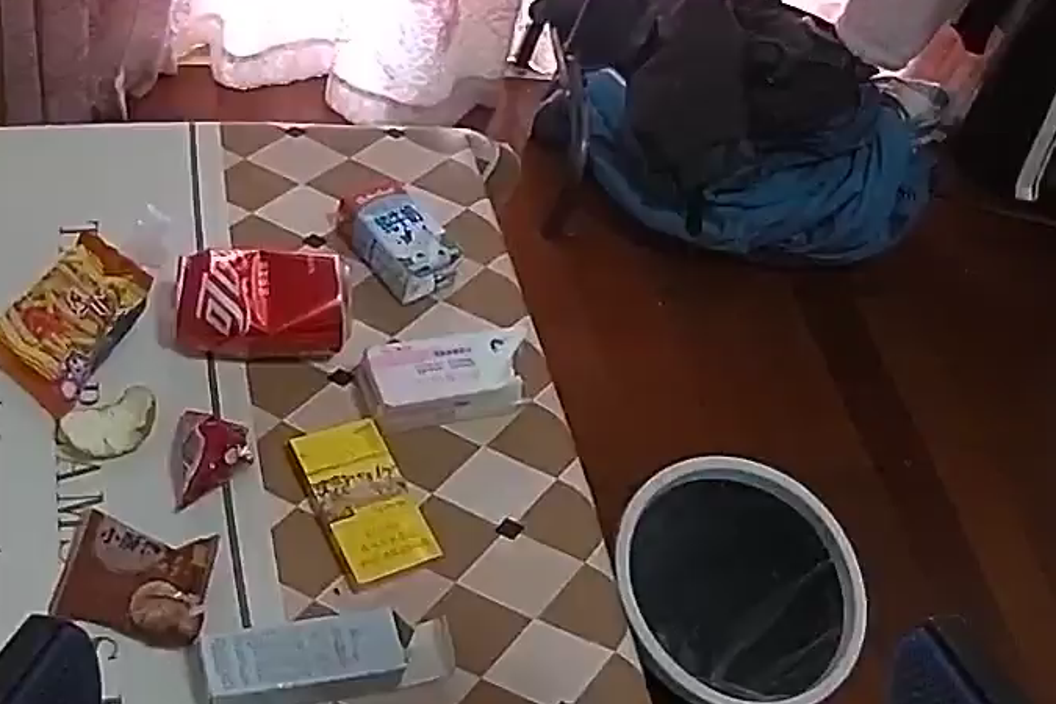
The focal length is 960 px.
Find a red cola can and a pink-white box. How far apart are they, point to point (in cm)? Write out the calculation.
Red cola can: pixel (263, 299), depth: about 57.9 cm
Pink-white box: pixel (440, 379), depth: about 59.9 cm
Offset in the image plane: about 11.9 cm
Depth offset = 59.9 - 57.9 = 2.0 cm
Distance = sqrt(offset in the image plane^2 + depth offset^2) = sqrt(11.9^2 + 2.0^2) = 12.1 cm
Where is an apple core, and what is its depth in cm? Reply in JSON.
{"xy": [107, 431], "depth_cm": 54.7}
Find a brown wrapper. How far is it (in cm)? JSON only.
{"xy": [140, 579], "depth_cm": 48.3}
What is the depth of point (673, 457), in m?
1.211
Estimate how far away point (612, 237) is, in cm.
144.1
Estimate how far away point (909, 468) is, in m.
1.310
